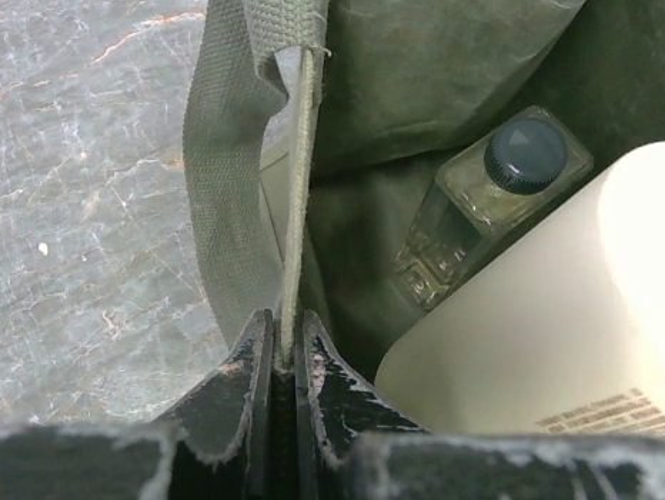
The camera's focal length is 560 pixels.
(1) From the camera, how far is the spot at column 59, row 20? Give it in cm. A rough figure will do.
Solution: Estimated at 49 centimetres.
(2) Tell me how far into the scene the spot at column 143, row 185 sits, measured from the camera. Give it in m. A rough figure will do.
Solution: Depth: 0.44 metres.
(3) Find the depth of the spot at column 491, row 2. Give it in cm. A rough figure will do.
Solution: 22 centimetres from the camera.
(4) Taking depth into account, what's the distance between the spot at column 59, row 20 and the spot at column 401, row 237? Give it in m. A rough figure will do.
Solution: Around 0.37 metres, point to point.
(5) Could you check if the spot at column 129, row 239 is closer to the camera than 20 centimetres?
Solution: No.
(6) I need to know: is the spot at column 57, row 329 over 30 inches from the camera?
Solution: No.
